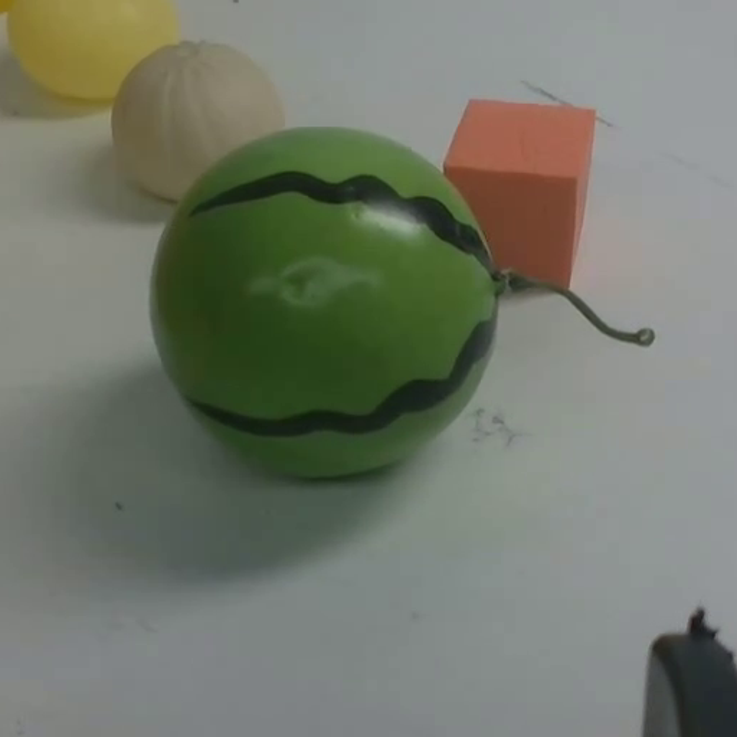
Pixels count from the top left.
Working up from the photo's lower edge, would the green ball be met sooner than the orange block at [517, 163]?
yes
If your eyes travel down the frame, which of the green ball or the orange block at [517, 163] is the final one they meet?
the green ball
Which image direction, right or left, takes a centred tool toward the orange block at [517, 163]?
right
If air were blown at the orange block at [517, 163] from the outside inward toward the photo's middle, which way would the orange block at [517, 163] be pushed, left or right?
left
